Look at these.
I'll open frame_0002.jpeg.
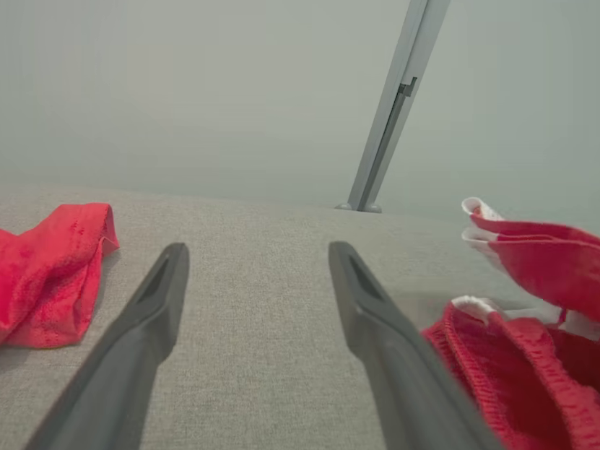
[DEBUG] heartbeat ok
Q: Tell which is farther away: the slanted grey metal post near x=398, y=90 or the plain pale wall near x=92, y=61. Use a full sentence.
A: Of the slanted grey metal post near x=398, y=90 and the plain pale wall near x=92, y=61, the more distant from the viewpoint is the slanted grey metal post.
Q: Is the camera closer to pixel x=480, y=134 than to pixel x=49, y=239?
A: no
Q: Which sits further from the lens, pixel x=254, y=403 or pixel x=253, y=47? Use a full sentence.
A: Given pixel x=253, y=47 and pixel x=254, y=403, the farther one from the lens is pixel x=253, y=47.
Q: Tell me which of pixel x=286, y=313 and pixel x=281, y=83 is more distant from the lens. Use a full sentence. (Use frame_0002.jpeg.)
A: Looking at pixel x=286, y=313 and pixel x=281, y=83, the one further back is pixel x=281, y=83.
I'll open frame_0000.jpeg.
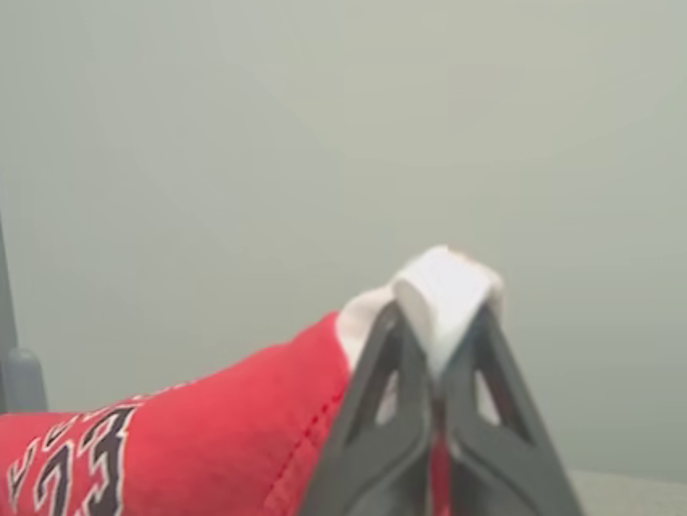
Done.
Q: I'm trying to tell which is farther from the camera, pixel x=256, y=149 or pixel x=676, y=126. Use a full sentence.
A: Of pixel x=256, y=149 and pixel x=676, y=126, the camera is farther from pixel x=256, y=149.
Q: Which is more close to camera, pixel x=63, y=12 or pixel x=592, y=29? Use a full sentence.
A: Of pixel x=63, y=12 and pixel x=592, y=29, the lower depth value goes to pixel x=592, y=29.
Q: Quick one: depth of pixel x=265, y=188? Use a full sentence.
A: Relative to the camera, pixel x=265, y=188 sits at a depth of 76.3 centimeters.
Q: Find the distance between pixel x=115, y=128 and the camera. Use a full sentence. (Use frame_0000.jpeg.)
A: The range from the camera to pixel x=115, y=128 is 78.6 centimeters.
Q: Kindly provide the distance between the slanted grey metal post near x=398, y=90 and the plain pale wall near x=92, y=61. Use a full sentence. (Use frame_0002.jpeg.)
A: The distance separating the slanted grey metal post near x=398, y=90 and the plain pale wall near x=92, y=61 is roughly 53.7 centimeters.
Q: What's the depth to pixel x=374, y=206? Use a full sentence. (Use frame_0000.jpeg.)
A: Relative to the camera, pixel x=374, y=206 sits at a depth of 73.7 centimeters.
